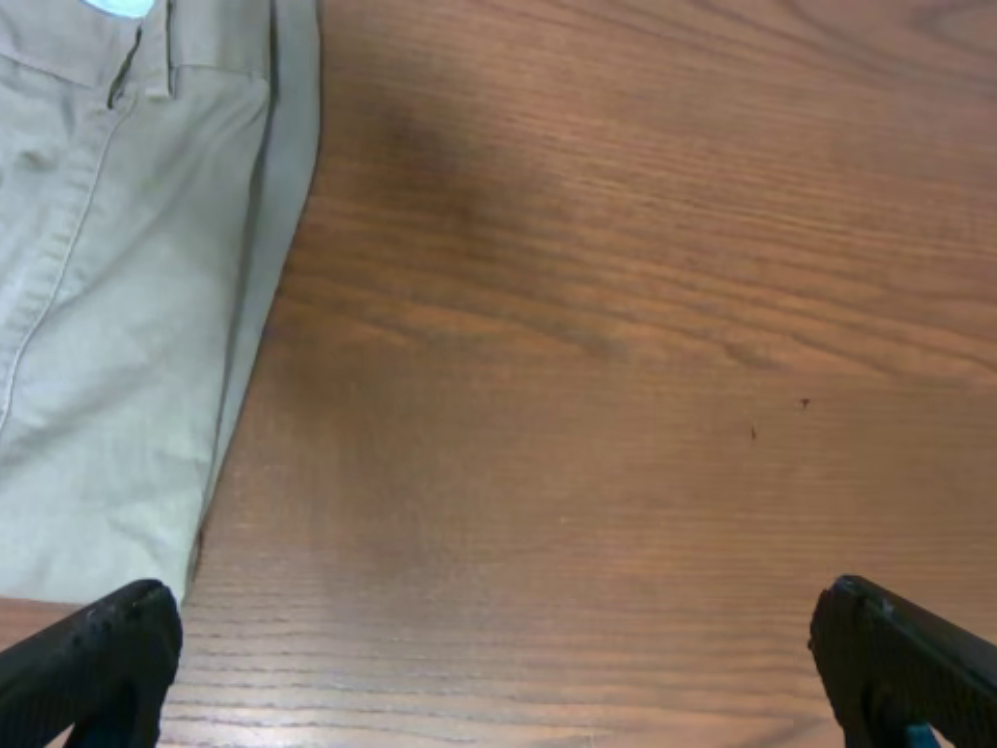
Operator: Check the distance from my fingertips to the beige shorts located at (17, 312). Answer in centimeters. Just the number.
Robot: 24.4
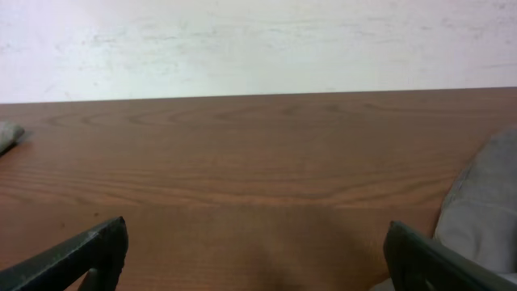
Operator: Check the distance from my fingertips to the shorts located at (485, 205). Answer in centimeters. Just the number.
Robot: 33.0
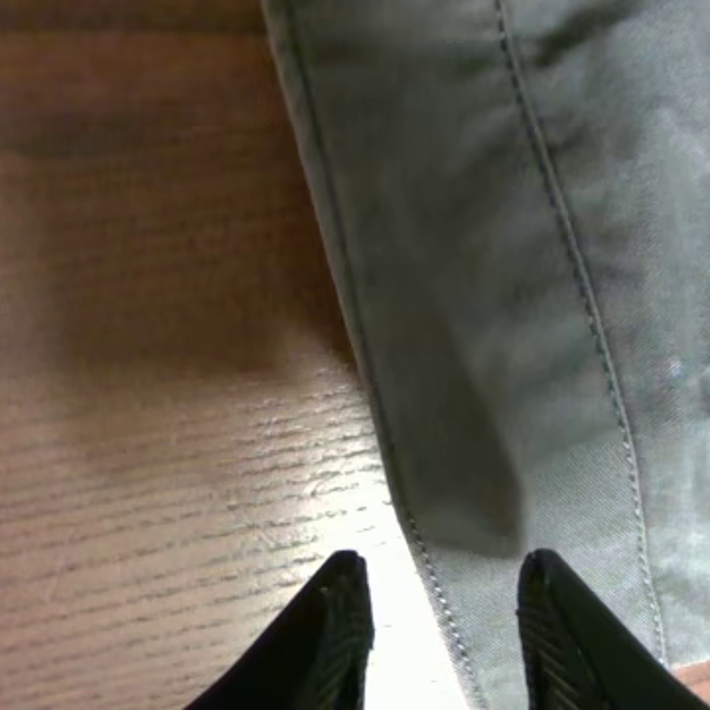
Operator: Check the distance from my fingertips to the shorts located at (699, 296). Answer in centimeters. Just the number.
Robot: 6.9
